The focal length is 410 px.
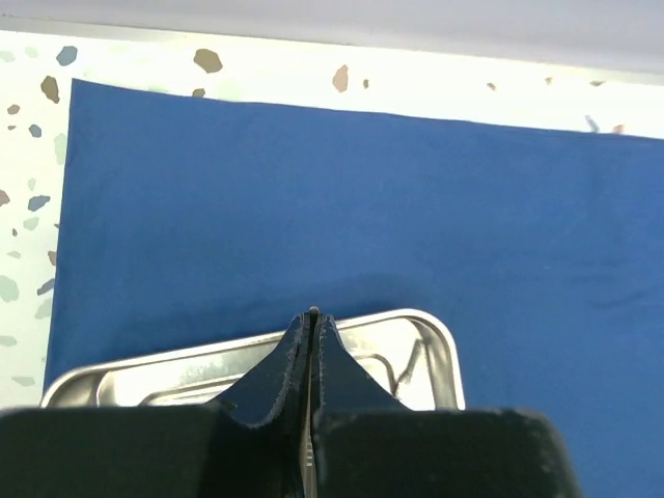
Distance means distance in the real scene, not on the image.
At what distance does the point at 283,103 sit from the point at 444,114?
0.114 metres

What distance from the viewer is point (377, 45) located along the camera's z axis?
286 mm

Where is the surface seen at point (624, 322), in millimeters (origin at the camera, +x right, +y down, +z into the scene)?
(203, 50, 284)

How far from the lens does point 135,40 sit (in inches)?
10.96

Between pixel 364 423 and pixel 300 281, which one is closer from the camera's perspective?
pixel 364 423

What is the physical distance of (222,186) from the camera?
0.272 meters

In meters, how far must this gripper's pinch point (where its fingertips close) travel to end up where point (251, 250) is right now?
0.136

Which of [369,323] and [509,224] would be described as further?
[509,224]

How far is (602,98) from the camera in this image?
29.5cm

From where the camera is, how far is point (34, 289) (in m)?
0.271

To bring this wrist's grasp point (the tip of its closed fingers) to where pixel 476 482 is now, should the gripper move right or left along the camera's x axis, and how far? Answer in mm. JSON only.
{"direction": "right", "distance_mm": 19}

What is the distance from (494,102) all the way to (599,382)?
213 mm

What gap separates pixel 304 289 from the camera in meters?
0.274

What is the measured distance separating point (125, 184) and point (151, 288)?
0.072 m

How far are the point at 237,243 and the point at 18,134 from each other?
0.552 feet

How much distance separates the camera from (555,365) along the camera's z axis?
28.1 centimetres

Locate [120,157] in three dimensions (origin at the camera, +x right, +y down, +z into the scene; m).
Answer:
(-0.146, -0.064, 0.269)

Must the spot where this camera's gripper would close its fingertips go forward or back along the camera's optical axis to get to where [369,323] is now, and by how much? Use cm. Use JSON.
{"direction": "forward", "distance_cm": 11.2}

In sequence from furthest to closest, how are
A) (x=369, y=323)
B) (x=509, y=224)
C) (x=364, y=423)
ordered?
(x=509, y=224) > (x=369, y=323) > (x=364, y=423)

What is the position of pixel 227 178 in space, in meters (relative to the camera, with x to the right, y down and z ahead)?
(-0.075, -0.050, 0.273)

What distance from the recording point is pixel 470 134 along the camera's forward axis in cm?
28.3

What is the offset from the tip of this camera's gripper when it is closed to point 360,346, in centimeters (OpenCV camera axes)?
(2.3, 3.9, 12.7)

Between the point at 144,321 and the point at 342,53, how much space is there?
9.03 inches

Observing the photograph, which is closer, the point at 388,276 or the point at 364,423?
the point at 364,423

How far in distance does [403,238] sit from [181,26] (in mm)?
211

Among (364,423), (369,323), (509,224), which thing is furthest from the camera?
(509,224)

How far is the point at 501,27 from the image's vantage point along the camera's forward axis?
27.4 centimetres
